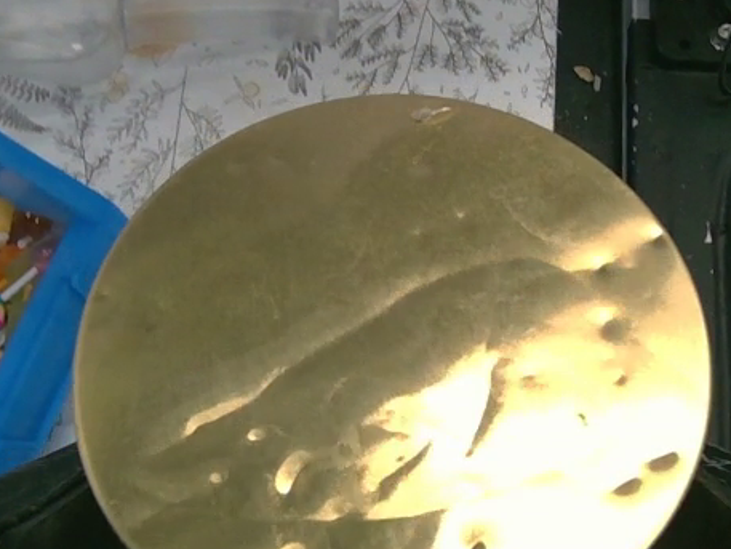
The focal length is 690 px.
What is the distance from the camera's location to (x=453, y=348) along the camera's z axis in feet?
0.284

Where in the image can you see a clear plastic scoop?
(98, 23)

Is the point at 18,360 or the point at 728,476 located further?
the point at 18,360

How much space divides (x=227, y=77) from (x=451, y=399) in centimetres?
35.1

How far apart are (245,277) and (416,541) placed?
41 mm

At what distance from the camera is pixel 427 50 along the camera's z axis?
0.393 meters

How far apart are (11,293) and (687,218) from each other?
1.052ft

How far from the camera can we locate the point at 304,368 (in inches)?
3.41

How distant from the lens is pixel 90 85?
40.6cm

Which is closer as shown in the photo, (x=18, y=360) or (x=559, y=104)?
(x=18, y=360)

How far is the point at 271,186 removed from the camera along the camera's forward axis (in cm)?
10.2

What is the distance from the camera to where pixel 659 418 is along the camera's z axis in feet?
0.264

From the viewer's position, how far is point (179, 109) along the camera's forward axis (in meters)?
0.394

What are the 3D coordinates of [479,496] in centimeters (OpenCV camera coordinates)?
(1.3, 2.6, 7.7)

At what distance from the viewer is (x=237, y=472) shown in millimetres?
81

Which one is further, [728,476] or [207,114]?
[207,114]

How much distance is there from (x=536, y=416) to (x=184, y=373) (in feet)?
0.145

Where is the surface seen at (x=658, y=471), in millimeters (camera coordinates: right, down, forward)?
(34, 23, 77)
